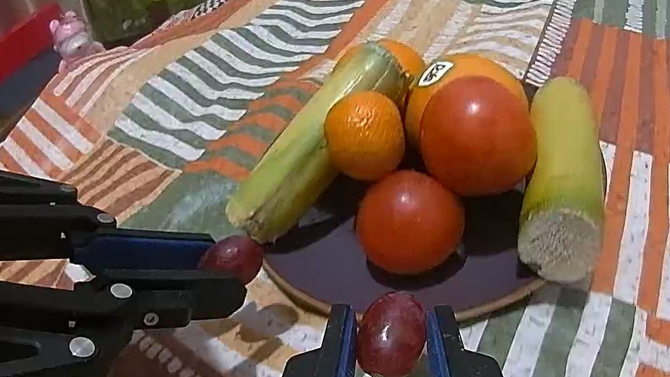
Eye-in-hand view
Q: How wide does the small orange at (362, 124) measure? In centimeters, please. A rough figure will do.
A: 3
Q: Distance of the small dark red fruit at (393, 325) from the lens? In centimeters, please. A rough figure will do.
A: 12
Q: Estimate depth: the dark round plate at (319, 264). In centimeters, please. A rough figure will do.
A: 20
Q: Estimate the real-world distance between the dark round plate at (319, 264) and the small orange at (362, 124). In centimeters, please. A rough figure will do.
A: 7
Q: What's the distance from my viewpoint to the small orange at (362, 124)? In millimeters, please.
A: 176
